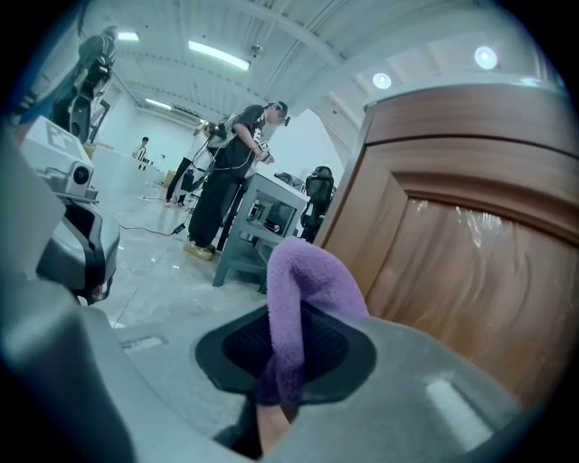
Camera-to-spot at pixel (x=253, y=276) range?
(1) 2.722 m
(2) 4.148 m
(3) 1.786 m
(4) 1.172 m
4
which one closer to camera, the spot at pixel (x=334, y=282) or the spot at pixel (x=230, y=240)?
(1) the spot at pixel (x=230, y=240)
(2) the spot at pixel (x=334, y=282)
2
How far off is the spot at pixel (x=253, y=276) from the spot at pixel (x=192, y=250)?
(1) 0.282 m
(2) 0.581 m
2
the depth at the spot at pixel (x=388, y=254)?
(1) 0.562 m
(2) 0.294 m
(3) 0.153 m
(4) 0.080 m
4
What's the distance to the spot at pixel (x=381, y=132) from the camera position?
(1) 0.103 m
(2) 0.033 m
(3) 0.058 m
1
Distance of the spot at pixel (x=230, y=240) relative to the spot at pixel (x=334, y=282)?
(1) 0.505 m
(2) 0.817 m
2
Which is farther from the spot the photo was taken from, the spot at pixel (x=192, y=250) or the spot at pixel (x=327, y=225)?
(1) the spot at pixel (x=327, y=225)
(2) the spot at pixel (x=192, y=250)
2
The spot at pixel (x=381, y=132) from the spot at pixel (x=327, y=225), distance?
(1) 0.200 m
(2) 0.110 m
2
